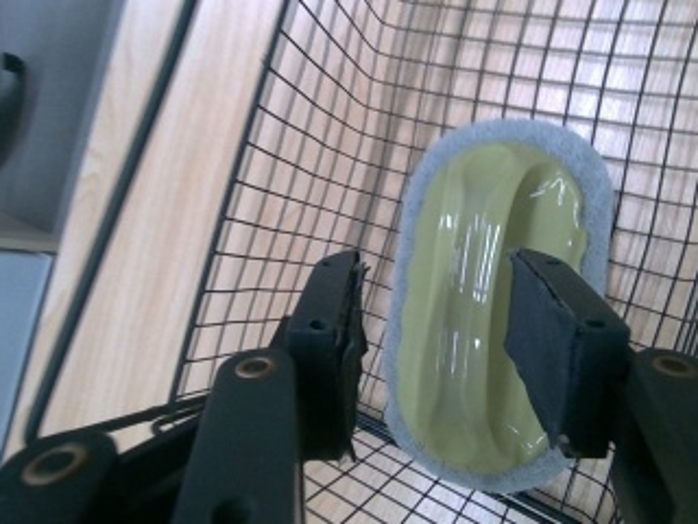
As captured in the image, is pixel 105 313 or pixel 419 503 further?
pixel 105 313

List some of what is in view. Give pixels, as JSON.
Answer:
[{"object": "pale yellow-green scrubber", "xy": [498, 317]}]

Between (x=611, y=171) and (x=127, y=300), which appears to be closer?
(x=611, y=171)

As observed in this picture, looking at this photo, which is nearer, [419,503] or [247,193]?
[419,503]

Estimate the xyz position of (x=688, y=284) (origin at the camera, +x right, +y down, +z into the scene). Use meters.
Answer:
(0.122, 0.008, 0.159)

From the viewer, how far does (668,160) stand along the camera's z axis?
0.16 meters

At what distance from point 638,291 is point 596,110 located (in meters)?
0.07

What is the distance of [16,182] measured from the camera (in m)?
1.50

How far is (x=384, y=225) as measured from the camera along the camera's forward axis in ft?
0.71

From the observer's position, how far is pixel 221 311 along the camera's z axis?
26.5 cm

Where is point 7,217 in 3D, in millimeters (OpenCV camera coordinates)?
(-995, -131, 1467)

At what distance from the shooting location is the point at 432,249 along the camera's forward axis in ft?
0.53

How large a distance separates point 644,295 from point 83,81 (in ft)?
5.09

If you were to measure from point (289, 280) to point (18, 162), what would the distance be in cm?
161.3

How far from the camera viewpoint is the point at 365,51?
0.23 m

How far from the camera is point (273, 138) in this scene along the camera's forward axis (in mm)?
257

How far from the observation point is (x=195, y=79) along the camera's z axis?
0.29 meters

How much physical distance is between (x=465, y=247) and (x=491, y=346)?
0.106 feet
